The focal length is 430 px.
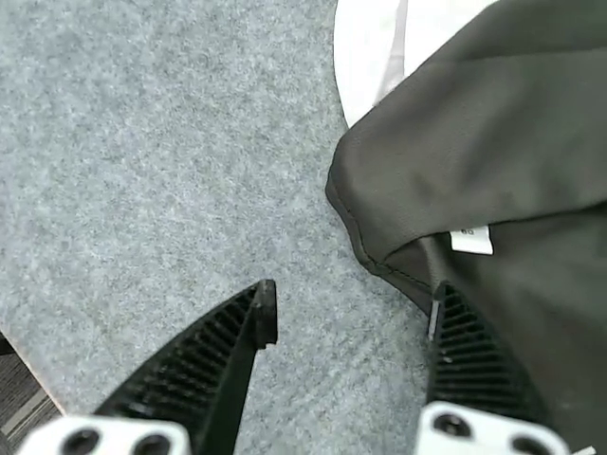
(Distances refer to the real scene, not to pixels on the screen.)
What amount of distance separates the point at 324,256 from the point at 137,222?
12.5cm

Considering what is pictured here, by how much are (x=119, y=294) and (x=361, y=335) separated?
156mm

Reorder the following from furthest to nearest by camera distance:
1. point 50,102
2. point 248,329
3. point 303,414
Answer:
point 50,102 → point 303,414 → point 248,329

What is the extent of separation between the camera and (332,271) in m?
0.259

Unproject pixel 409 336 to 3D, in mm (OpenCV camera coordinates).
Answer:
(67, 65, 248)

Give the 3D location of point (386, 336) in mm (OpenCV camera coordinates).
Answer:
(55, 66, 250)

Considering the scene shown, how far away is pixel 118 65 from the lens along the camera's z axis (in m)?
0.295

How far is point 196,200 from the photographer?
0.908 ft

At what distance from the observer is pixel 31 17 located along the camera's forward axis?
0.309 meters

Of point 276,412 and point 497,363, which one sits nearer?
point 497,363

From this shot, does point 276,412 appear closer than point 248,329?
No

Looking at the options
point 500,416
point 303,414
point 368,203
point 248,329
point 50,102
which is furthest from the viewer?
point 50,102

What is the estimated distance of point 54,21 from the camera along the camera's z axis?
1.002 ft

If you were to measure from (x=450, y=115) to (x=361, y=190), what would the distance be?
0.160 feet

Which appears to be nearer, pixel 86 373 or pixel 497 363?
pixel 497 363

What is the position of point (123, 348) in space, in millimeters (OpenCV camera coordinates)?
(-108, 80, 276)

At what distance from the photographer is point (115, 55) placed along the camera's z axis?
0.296m

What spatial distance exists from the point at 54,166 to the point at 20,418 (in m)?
1.122

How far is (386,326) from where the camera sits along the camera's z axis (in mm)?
251

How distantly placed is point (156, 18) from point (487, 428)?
307 mm

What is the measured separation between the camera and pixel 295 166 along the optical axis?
0.878 ft

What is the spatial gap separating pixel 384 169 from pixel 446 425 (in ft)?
0.428

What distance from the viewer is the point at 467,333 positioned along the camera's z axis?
10.2 centimetres
